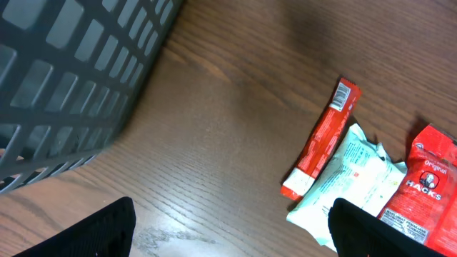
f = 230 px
Q: How much does the wrist need to advance for the fingertips to be even with the red snack packet near x=319, y=147?
A. 30.7 cm B. 16.1 cm C. 58.5 cm
A: B
Q: What lateral correction lines the TCP up with the red snack packet near x=319, y=147?
A. right by 10.4 cm B. left by 10.4 cm
A: A
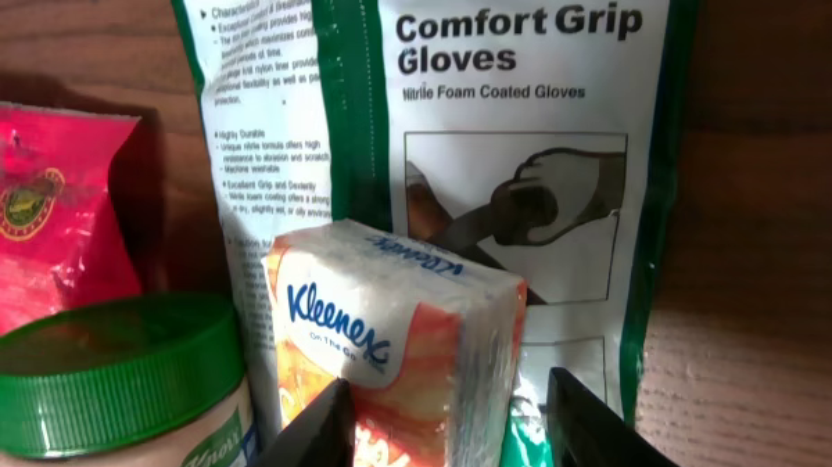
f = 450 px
Q: How much does the wrist need to advance for the fingertips to be even with the packet near x=65, y=268?
A. 6.0 cm B. 3.0 cm
A: A
Q: What lateral correction lines the TCP up with the packet near x=65, y=268?
A. left by 12.6 cm B. right by 12.6 cm
A: A
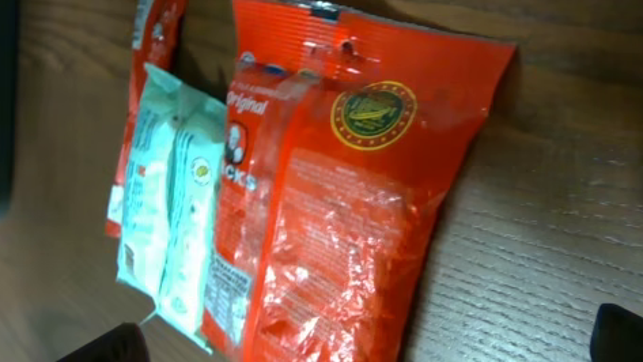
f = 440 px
Q: How much does the wrist need to advance for the fingertips to be even with the packet near x=360, y=93?
A. 14.7 cm B. 7.8 cm
A: B
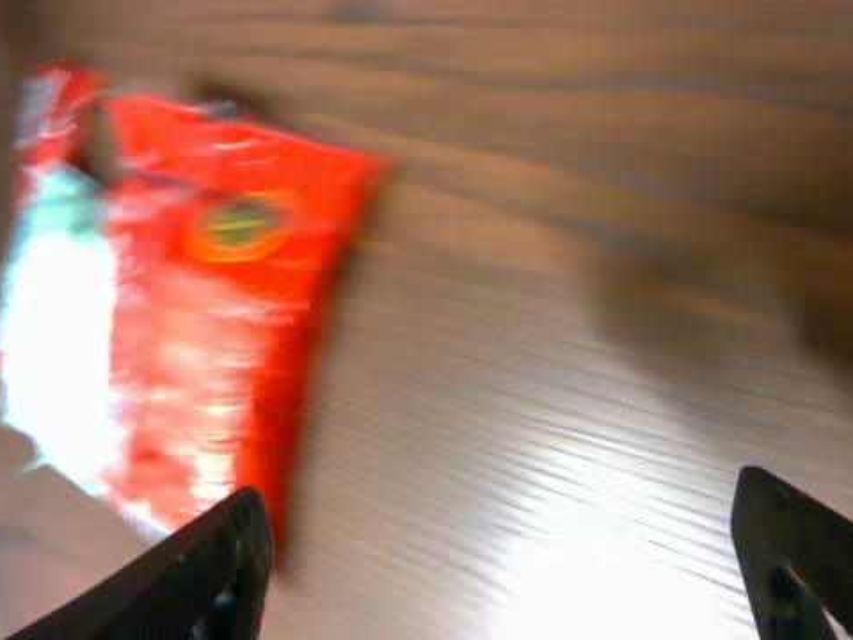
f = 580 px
Q: How much does the wrist need to advance for the fingertips to be even with the red packet near x=237, y=210?
A. 19.3 cm B. 10.5 cm
A: B
